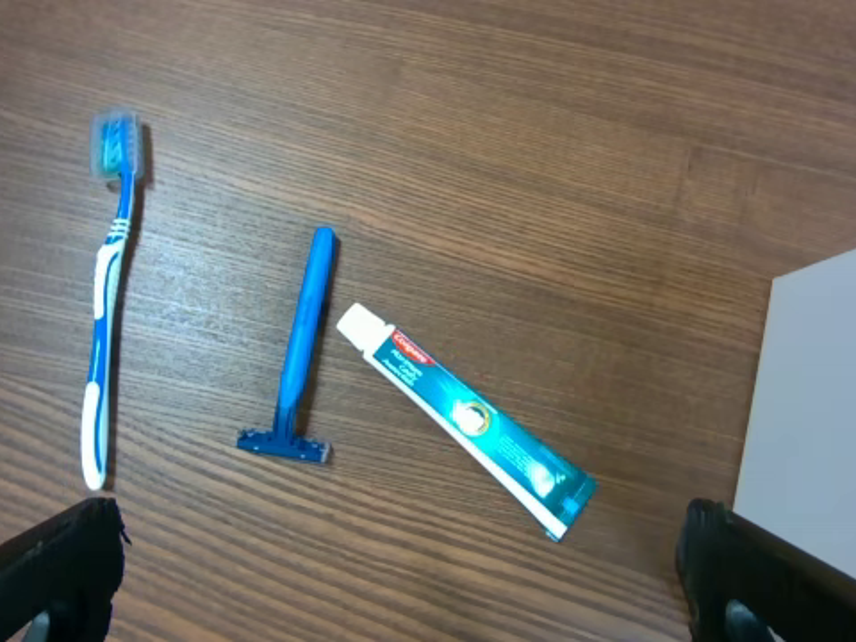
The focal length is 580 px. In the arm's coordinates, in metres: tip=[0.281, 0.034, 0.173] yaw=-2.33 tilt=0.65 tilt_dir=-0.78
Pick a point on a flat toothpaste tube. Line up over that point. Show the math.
Flat toothpaste tube: at (460, 423)
Going straight down, the gripper lands at: (394, 467)
Error right in the image ≈ 0.030 m
Error up in the image ≈ 0.021 m
Image right, in the arm's axes = (cos(yaw), sin(yaw)) = (cos(-2.33), sin(-2.33)) = (-0.688, -0.725)
Image up, in the arm's axes = (-sin(yaw), cos(yaw)) = (0.725, -0.688)
Move = error right × image right + error up × image up = 0.030 × (-0.688, -0.725) + 0.021 × (0.725, -0.688) = (-0.005, -0.036) m
New position = tip + move = (0.281, 0.034) + (-0.005, -0.036) = (0.276, -0.002) m
Distance to move = √((-0.005)² + (-0.036)²) = 0.036 m
Lined up already (within 0.02 m)? 0.036 ≥ 0.02, so no
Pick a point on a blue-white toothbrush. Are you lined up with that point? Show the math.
Blue-white toothbrush: at (102, 305)
Going straight down, the gripper lands at: (394, 467)
Error right in the image ≈ -0.142 m
Error up in the image ≈ 0.076 m
Image right, in the arm's axes = (cos(yaw), sin(yaw)) = (cos(-2.33), sin(-2.33)) = (-0.688, -0.725)
Image up, in the arm's axes = (-sin(yaw), cos(yaw)) = (0.725, -0.688)
Move = error right × image right + error up × image up = -0.142 × (-0.688, -0.725) + 0.076 × (0.725, -0.688) = (0.153, 0.051) m
New position = tip + move = (0.281, 0.034) + (0.153, 0.051) = (0.434, 0.085) m
Distance to move = √(0.153² + 0.051²) = 0.161 m
Lined up (within 0.02 m)? 0.161 ≥ 0.02, so no
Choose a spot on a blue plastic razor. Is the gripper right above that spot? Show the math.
Blue plastic razor: at (300, 348)
Going straight down, the gripper lands at: (394, 467)
Error right in the image ≈ -0.045 m
Error up in the image ≈ 0.055 m
Image right, in the arm's axes = (cos(yaw), sin(yaw)) = (cos(-2.33), sin(-2.33)) = (-0.688, -0.725)
Image up, in the arm's axes = (-sin(yaw), cos(yaw)) = (0.725, -0.688)
Move = error right × image right + error up × image up = -0.045 × (-0.688, -0.725) + 0.055 × (0.725, -0.688) = (0.071, -0.005) m
New position = tip + move = (0.281, 0.034) + (0.071, -0.005) = (0.352, 0.029) m
Distance to move = √(0.071² + (-0.005)²) = 0.071 m
Lined up (within 0.02 m)? 0.071 ≥ 0.02, so no
